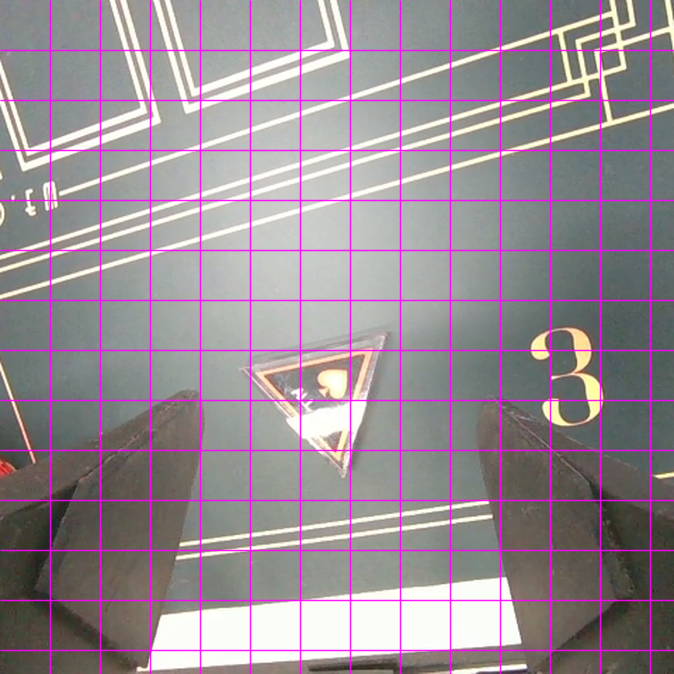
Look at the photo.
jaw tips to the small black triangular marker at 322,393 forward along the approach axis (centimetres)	6.3
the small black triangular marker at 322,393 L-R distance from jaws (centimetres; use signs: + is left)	1.0
